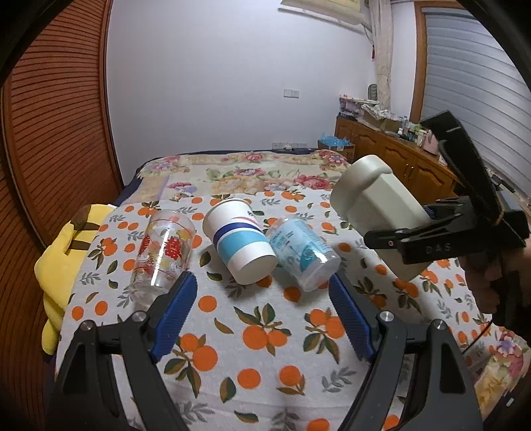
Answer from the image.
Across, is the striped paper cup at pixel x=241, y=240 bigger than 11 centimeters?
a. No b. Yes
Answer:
a
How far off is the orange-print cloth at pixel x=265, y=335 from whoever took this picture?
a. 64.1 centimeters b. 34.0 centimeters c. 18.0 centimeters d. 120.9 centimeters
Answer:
c
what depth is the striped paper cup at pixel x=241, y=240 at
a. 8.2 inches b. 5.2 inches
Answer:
a
